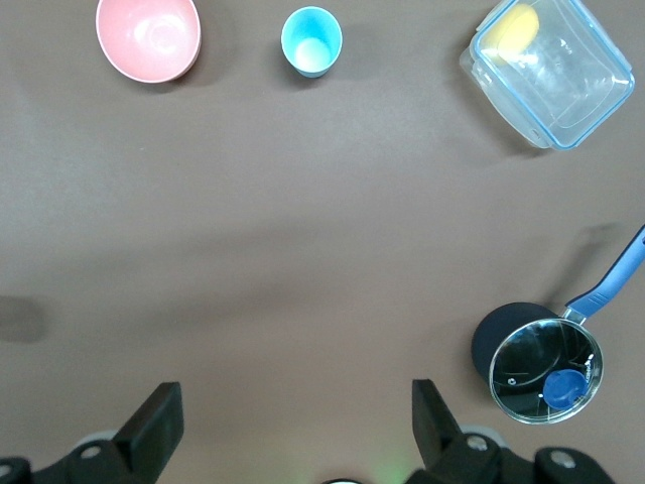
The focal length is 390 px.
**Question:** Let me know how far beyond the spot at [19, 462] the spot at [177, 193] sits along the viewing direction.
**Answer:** about 19.7 inches

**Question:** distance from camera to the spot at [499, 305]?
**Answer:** about 25.4 inches

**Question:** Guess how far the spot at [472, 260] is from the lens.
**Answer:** about 24.8 inches

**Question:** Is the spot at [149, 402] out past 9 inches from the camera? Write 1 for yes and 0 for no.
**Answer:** 0

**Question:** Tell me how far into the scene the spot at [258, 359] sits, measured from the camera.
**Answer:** about 25.7 inches

